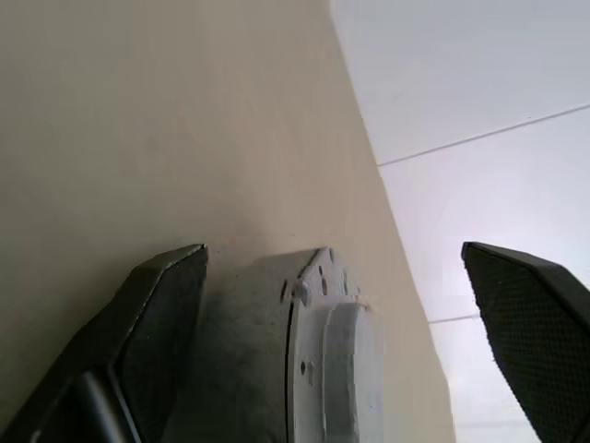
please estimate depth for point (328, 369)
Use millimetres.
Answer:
90 millimetres
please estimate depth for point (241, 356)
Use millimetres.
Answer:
85 millimetres
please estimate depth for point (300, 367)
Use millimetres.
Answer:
82 millimetres
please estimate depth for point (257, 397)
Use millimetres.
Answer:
78 millimetres
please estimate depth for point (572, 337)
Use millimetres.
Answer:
62 millimetres
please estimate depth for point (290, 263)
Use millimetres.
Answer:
111 millimetres
